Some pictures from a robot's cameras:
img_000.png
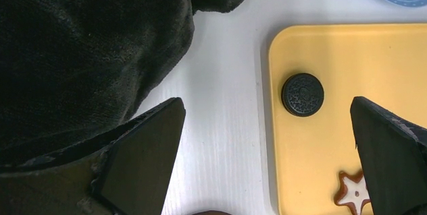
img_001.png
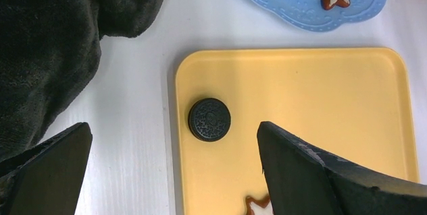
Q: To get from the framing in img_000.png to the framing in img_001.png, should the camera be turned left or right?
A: right
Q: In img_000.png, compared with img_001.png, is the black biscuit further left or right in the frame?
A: right
